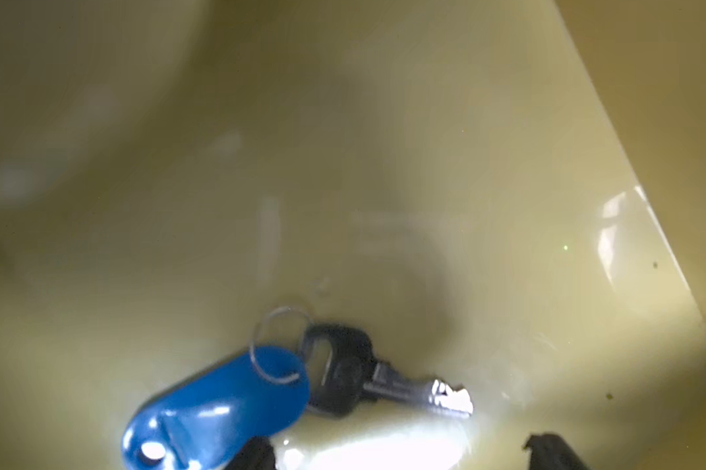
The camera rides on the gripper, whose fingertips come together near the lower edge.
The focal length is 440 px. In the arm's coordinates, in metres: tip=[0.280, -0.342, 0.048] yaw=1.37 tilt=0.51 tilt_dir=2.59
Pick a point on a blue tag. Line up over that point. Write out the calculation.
Blue tag: at (192, 428)
Where the gripper would land: (377, 406)
Error right in the picture ≈ -0.048 m
Error up in the picture ≈ -0.002 m
Picture right, in the arm's axes = (cos(yaw), sin(yaw)) = (cos(1.37), sin(1.37)) = (0.199, 0.980)
Picture up, in the arm's axes = (-sin(yaw), cos(yaw)) = (-0.980, 0.199)
Move = error right × picture right + error up × picture up = -0.048 × (0.199, 0.980) + (-0.002) × (-0.980, 0.199) = (-0.008, -0.047) m
New position = tip + move = (0.280, -0.342) + (-0.008, -0.047) = (0.272, -0.389) m
Distance to move = √((-0.008)² + (-0.047)²) = 0.048 m
Already lined up (within 0.02 m)? 0.048 ≥ 0.02, so no
